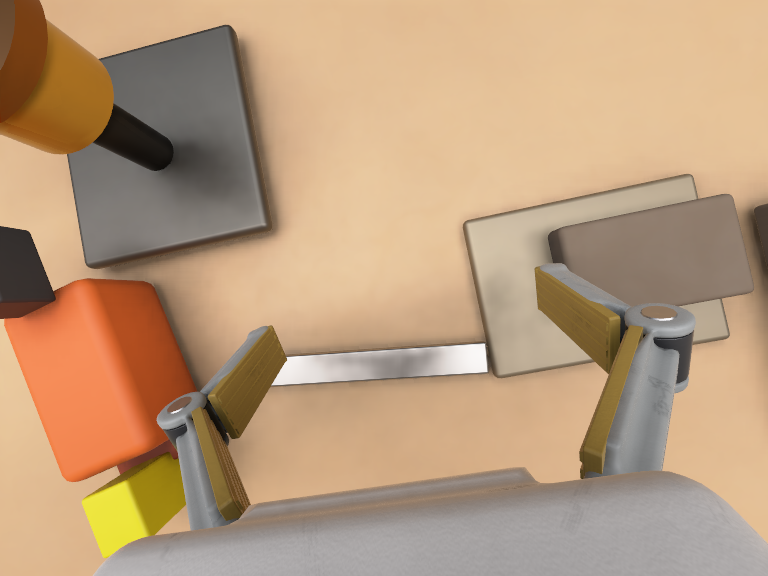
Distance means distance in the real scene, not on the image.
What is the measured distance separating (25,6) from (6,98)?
34 mm

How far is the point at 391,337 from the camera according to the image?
0.713 ft

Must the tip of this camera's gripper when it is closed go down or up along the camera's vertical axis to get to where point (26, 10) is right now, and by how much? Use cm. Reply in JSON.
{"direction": "up", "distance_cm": 11.9}

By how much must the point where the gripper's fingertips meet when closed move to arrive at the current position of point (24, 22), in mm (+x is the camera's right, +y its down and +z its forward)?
(-142, -113, -58)

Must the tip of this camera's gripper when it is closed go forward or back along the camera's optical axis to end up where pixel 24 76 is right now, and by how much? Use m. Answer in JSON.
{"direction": "back", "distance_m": 0.055}

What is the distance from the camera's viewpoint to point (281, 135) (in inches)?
8.89

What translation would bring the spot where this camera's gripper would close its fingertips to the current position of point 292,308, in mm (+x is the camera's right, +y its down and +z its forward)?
(-76, -1, 51)

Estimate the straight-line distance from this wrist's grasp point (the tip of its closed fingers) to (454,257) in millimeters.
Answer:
69

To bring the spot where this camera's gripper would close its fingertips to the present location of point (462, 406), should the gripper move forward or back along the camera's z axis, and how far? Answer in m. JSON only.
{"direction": "forward", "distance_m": 0.041}

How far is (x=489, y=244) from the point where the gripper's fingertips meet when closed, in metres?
0.083

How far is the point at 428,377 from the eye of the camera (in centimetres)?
21.0

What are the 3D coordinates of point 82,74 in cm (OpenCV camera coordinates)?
(-13.8, -9.8, 14.1)

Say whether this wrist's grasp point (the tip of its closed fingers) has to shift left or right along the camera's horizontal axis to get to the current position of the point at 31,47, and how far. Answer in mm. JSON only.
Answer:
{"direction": "left", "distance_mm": 142}

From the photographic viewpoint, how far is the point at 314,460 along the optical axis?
0.220 metres

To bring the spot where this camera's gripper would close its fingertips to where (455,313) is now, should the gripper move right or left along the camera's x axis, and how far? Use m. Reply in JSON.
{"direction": "right", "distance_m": 0.040}

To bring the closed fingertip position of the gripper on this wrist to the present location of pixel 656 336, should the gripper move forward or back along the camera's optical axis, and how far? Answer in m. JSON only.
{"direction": "back", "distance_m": 0.078}

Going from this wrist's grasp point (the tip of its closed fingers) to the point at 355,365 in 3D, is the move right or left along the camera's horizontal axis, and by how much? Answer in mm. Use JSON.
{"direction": "left", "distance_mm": 29}

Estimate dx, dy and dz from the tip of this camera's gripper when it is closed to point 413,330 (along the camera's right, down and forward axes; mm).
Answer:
(11, 14, 45)
